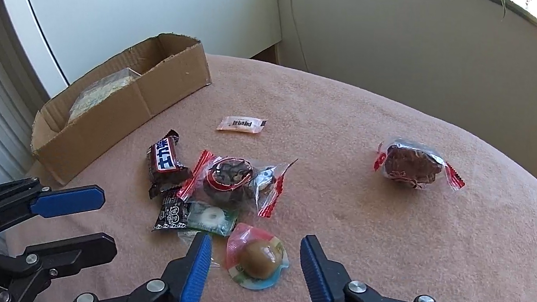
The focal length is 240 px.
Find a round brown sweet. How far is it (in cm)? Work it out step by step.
Pixel: (261, 257)
Endpoints: (245, 246), (274, 272)
Size in pixels = √((274 − 245)² + (272 − 246)²) = 39 px
Physical size ≈ 2.5 cm
Distance from the camera = focal length × physical size ÷ size in pixels = 240 × 2.5 ÷ 39 = 15.4 cm
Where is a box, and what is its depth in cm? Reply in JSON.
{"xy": [171, 65], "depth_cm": 25.7}
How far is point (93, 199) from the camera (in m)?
0.146
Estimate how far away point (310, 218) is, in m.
0.172
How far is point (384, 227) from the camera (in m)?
0.156
